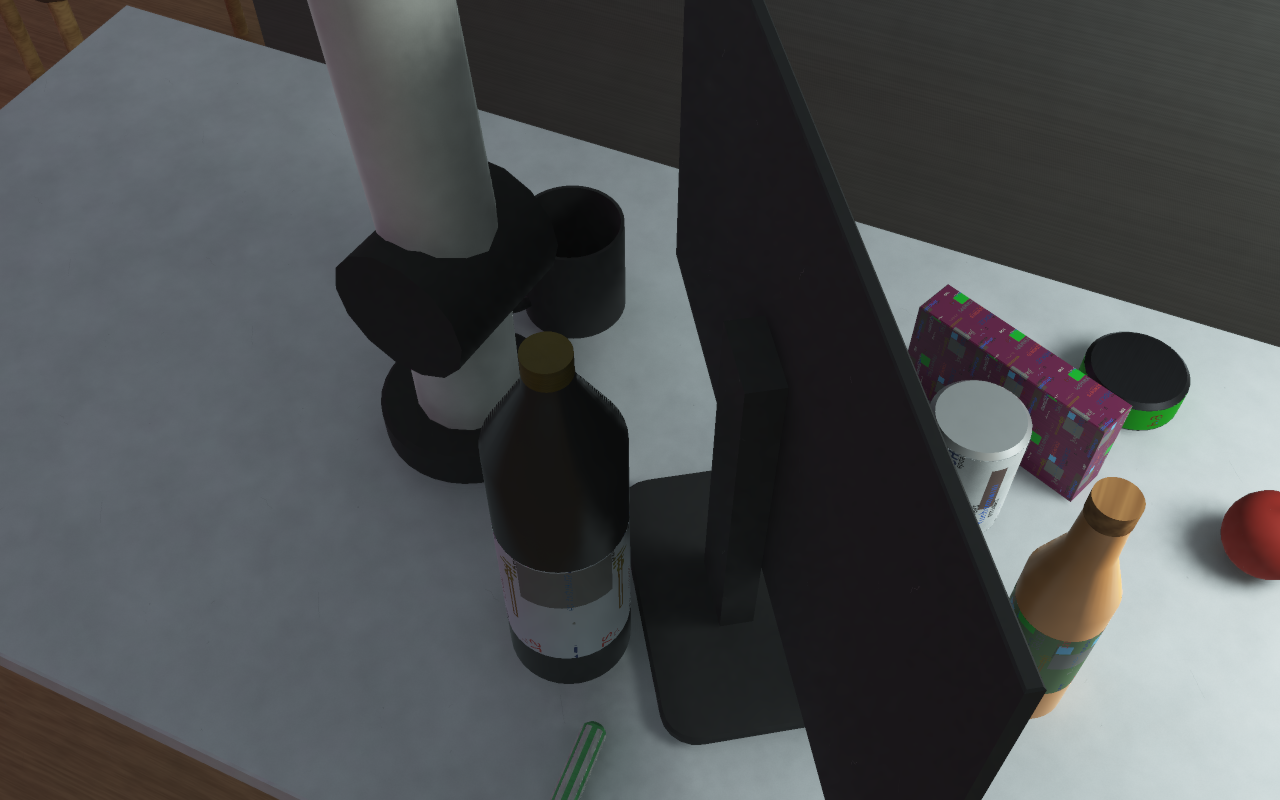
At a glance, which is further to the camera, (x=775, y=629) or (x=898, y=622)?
(x=775, y=629)

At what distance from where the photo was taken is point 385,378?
101.0 centimetres

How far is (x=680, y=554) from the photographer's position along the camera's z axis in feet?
3.051

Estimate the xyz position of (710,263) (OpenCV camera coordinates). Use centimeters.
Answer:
(5.0, -9.7, 87.8)

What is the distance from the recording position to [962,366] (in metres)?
0.978

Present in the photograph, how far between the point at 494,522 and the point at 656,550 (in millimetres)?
212

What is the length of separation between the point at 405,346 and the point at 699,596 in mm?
281

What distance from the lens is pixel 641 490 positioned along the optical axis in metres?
0.966

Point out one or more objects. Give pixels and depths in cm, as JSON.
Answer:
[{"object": "monitor", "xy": [813, 474], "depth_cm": 66.0}]

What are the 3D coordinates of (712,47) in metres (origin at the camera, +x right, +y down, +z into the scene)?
(0.045, -0.221, 0.770)

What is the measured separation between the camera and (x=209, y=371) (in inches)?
41.51

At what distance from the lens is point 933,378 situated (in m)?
1.014

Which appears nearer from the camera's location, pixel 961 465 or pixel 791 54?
pixel 961 465

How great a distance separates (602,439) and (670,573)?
0.831 ft

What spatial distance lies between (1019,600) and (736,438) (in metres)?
0.220

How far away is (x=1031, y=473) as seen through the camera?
98.7cm

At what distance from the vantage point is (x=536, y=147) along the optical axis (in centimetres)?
123.6

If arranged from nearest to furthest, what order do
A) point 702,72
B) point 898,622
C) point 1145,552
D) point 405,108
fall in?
point 898,622 → point 405,108 → point 702,72 → point 1145,552
